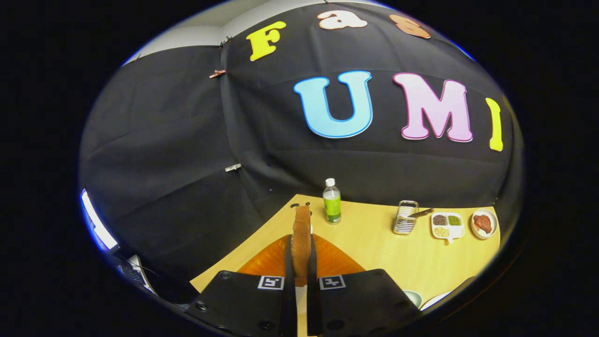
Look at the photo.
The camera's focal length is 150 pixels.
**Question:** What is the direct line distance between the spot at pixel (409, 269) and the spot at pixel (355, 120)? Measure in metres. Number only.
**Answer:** 0.632

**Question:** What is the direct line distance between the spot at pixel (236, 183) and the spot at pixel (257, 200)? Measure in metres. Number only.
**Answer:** 0.206

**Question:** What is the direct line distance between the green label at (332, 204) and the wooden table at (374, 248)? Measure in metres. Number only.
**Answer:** 0.237

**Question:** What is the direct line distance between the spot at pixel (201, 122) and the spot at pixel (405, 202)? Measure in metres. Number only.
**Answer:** 1.088

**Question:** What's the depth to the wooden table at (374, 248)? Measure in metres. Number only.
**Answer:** 0.407

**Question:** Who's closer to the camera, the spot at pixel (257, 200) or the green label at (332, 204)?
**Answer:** green label at (332, 204)

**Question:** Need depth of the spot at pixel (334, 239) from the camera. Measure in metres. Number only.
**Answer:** 0.487

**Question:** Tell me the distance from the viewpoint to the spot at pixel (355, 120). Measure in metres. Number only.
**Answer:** 0.547

